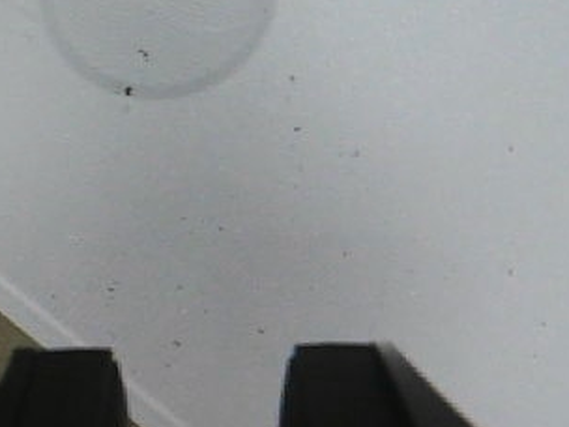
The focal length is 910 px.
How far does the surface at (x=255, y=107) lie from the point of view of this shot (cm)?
34.3 centimetres
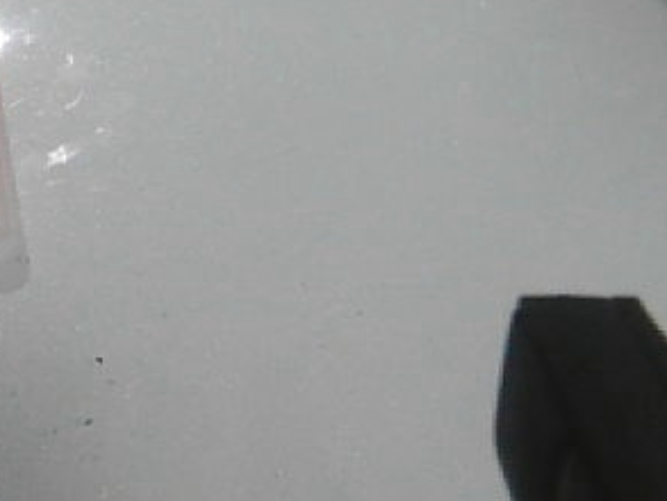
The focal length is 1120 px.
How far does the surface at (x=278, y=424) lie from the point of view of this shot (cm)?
31.3 centimetres
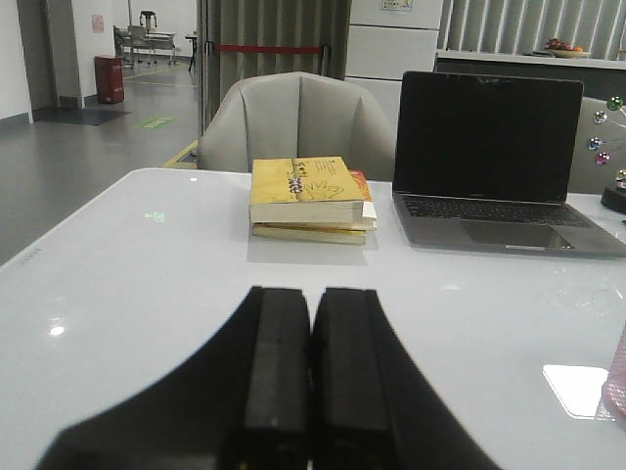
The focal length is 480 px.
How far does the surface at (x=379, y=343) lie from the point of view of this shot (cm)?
9.0 centimetres
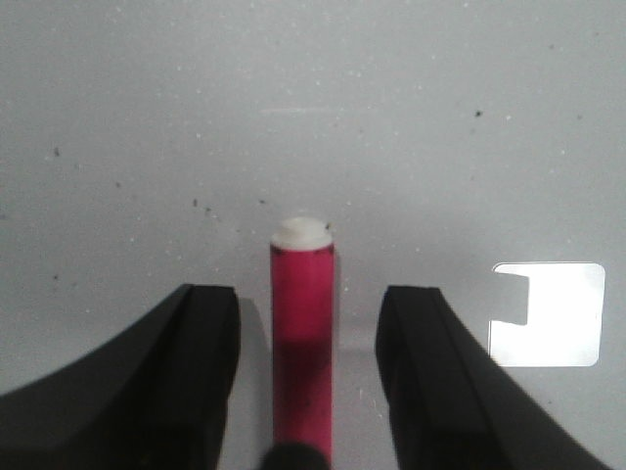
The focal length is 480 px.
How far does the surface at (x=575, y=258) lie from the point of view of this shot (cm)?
12.0 centimetres
